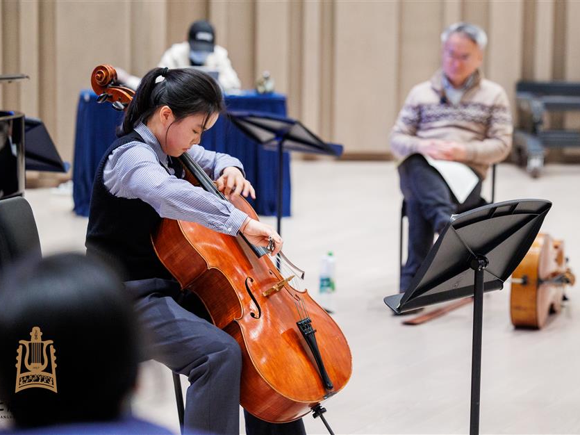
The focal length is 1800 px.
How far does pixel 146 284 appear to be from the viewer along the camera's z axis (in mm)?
4775

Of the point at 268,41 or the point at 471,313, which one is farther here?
the point at 268,41

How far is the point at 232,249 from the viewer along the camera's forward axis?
4.72m

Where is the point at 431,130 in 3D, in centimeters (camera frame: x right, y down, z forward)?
(76, -46, 968)

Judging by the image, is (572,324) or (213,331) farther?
(572,324)

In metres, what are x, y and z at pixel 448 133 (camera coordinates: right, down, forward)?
(0.84, -0.45, 9.59)

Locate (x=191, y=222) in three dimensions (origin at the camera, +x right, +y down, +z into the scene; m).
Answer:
(-0.25, 0.01, 4.63)

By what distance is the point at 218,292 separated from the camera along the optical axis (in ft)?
15.0

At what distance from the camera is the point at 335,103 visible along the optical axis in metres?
20.6

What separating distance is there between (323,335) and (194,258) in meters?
0.39

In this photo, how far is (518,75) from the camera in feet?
67.8

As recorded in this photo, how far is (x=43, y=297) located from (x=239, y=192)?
3440 mm

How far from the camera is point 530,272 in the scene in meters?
8.39

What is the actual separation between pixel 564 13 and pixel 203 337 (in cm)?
1689

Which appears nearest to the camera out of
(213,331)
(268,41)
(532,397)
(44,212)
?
(213,331)

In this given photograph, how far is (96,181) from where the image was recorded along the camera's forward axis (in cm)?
474

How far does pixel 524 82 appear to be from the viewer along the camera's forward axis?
67.1ft

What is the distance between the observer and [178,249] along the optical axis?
4.63m

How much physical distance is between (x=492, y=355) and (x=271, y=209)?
6195mm

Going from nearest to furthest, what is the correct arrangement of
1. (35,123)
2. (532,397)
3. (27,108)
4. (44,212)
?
(532,397)
(35,123)
(44,212)
(27,108)

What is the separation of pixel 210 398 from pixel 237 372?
0.29 ft

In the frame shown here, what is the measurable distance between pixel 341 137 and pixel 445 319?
11.8 metres

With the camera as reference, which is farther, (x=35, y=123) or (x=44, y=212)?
(x=44, y=212)
